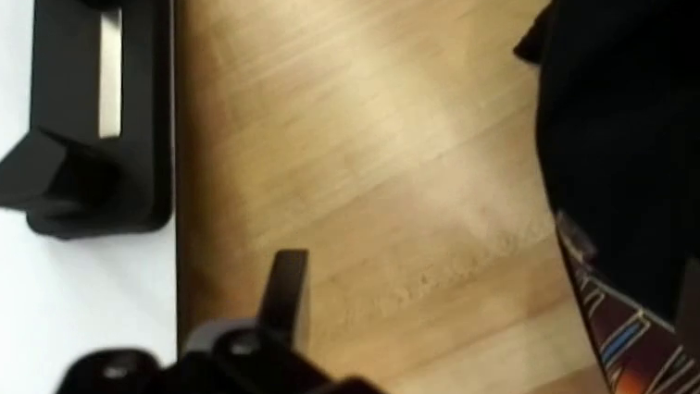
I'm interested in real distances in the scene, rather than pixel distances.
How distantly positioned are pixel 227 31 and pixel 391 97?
0.085m

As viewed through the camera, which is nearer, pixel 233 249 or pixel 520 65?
pixel 520 65

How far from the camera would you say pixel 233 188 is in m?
0.318

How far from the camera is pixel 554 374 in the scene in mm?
275

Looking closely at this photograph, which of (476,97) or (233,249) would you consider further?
(233,249)

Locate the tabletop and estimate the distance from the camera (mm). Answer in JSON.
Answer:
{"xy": [356, 104], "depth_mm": 301}

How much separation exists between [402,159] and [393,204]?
0.020 meters

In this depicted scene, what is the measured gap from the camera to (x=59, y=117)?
0.960 feet

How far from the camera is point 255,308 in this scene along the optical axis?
31.5cm

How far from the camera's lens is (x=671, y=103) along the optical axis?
0.210 m

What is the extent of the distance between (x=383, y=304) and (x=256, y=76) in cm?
11.9

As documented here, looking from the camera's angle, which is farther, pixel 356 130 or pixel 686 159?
pixel 356 130

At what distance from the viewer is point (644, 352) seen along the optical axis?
0.195 metres

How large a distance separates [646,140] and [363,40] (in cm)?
13.5

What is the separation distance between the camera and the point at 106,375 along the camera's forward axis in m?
0.106

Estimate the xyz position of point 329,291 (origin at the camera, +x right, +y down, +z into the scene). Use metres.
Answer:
(-0.009, 0.043, 0.304)

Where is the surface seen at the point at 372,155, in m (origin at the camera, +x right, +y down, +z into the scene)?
(0.010, -0.018, 0.298)

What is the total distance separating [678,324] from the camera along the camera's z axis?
161 mm
